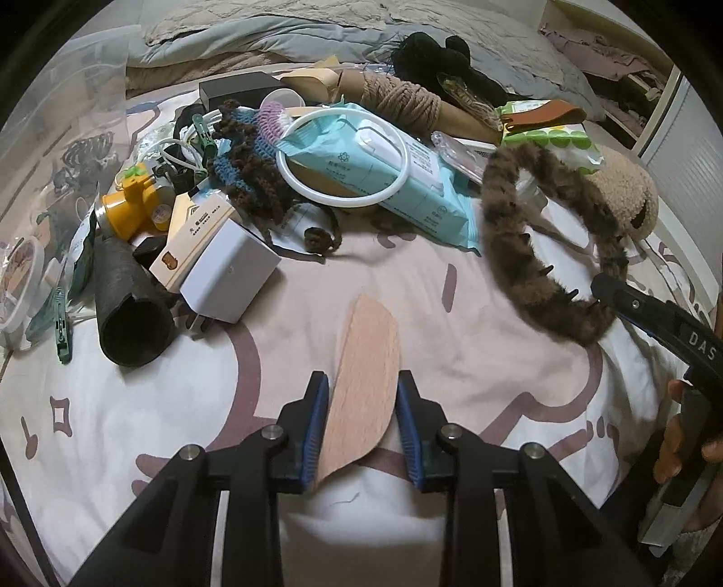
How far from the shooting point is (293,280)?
0.504 feet

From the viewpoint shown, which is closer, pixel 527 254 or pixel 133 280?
pixel 133 280

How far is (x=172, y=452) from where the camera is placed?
9.8cm

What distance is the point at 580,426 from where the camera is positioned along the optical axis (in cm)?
11.3

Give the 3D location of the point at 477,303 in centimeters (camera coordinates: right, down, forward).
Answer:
(7.0, -0.4, 15.5)

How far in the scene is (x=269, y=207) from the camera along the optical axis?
0.149 m

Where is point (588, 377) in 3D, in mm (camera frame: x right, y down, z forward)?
(150, 44, 132)

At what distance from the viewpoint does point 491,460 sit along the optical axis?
0.204 feet

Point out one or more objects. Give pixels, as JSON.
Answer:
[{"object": "white ring", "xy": [344, 154]}, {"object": "clear plastic bin", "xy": [68, 113]}]

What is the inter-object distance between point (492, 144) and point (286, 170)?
0.247 metres

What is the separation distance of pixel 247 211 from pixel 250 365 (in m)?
0.087

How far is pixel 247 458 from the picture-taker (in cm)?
6.5

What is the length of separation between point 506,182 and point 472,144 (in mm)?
122

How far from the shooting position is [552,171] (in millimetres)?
164

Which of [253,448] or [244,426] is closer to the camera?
[253,448]

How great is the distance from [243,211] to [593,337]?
24.3 cm

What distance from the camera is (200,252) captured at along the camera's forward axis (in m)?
0.121

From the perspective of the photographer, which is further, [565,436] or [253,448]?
[565,436]
